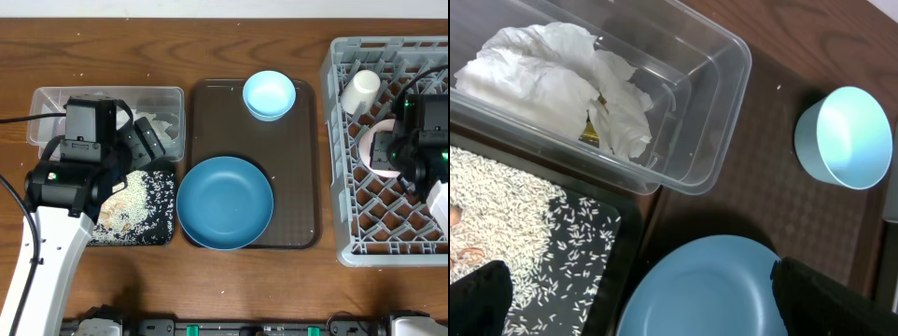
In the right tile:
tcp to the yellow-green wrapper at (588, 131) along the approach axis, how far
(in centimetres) roughly 16.4 centimetres
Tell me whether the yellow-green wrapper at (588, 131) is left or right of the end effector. left
